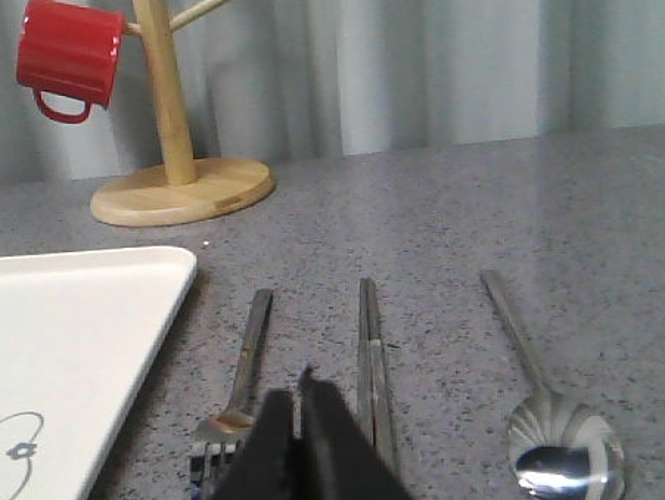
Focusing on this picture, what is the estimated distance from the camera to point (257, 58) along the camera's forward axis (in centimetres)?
63.2

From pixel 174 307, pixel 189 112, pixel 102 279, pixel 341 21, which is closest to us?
pixel 174 307

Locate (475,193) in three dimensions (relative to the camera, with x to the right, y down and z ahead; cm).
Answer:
(10.2, -4.0, 52.9)

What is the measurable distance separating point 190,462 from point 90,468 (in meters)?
0.035

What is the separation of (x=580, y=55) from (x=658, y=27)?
0.063m

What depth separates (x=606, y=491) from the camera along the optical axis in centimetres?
24.3

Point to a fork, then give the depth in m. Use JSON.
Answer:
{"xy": [244, 376], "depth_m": 0.323}

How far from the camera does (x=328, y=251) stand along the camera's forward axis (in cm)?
45.3

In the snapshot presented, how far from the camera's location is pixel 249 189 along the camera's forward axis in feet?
1.808

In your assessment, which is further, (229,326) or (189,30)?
(189,30)

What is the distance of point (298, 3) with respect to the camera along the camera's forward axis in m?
0.623

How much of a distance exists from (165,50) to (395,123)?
21.7cm

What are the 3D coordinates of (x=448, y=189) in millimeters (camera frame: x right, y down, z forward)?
(86, -45, 545)

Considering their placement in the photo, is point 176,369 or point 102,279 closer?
point 176,369

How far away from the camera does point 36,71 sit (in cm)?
50.0

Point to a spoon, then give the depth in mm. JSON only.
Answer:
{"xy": [558, 452], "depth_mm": 259}

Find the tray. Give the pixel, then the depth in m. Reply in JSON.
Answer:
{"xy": [0, 332], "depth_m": 0.384}

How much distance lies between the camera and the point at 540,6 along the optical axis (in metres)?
0.614

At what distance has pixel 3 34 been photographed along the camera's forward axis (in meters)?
0.652

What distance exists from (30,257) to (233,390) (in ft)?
0.694
